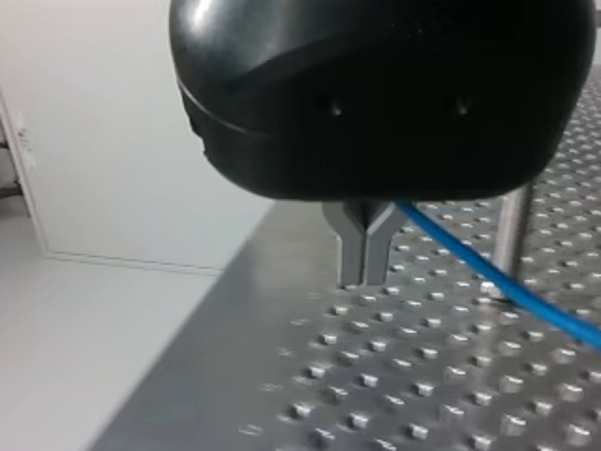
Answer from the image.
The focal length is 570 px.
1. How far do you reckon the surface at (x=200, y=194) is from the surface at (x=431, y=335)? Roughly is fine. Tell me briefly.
Roughly 4 feet.
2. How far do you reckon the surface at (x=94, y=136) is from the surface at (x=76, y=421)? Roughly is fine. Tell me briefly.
Roughly 2 feet.
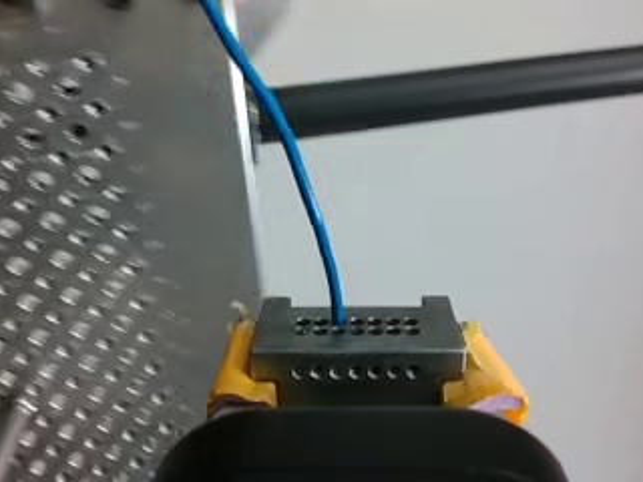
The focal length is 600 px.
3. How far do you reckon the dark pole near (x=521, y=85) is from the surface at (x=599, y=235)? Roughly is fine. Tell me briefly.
Roughly 3 feet.
